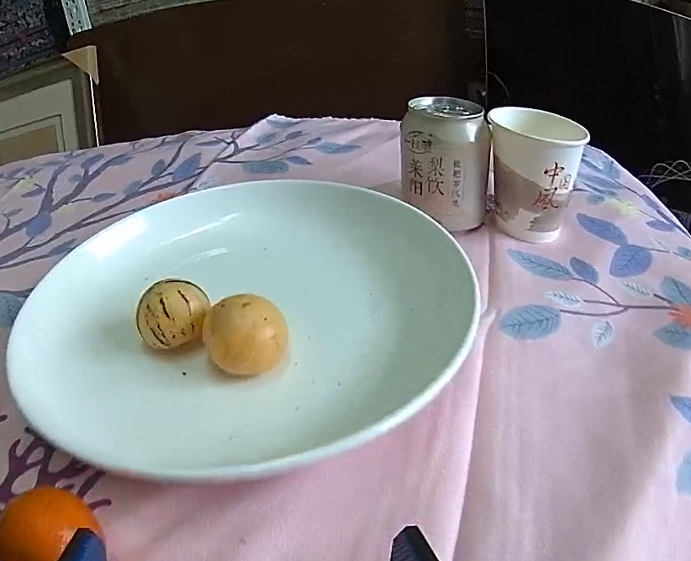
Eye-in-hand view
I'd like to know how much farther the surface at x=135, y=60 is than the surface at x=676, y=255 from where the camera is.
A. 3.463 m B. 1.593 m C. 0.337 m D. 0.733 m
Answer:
D.
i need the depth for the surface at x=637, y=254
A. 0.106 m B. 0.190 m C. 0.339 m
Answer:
C.
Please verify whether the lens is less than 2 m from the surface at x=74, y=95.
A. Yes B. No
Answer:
A.
